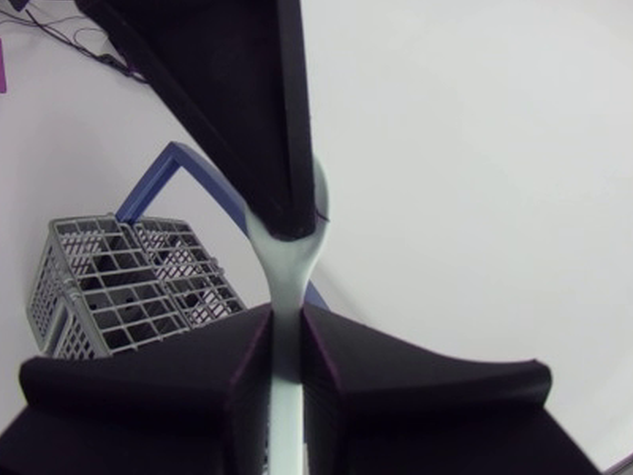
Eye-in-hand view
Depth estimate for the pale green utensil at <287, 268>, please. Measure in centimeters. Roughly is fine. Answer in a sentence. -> The pale green utensil at <287, 268> has a depth from the camera of 9 cm.
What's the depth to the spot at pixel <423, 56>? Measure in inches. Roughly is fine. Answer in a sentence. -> The z-distance from the camera to the spot at pixel <423, 56> is 27 in.
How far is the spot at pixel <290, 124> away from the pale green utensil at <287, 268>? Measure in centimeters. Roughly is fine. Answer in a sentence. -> The distance separating the spot at pixel <290, 124> and the pale green utensil at <287, 268> is roughly 4 cm.
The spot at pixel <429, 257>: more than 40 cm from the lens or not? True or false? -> True
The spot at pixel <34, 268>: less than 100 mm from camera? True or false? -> False
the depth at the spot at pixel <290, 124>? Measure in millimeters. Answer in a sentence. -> In camera coordinates, the spot at pixel <290, 124> has a depth of 82 mm.
